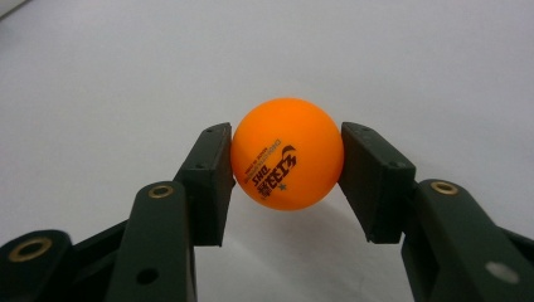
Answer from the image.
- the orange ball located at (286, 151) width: 3.9 cm
